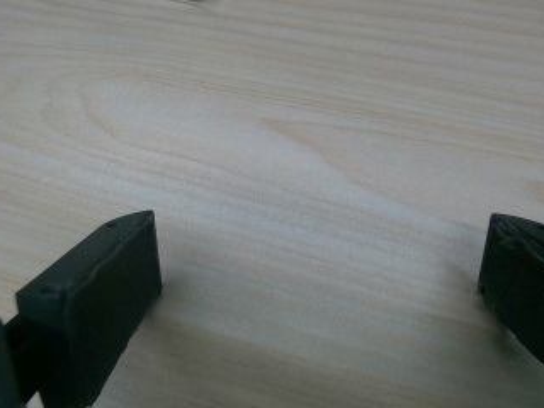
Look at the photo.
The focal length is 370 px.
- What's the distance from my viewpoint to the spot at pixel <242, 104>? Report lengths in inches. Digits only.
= 5.2
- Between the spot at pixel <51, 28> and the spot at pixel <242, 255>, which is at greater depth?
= spot at pixel <51, 28>
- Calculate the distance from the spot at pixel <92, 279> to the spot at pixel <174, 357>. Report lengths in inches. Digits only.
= 1.7
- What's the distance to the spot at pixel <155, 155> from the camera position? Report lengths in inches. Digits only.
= 4.9
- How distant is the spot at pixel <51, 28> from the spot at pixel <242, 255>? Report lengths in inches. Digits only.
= 5.1
